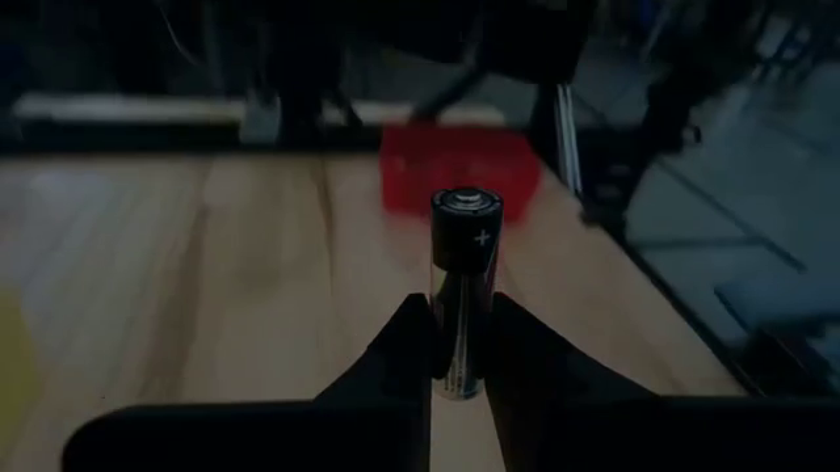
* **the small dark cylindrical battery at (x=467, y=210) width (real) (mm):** 12
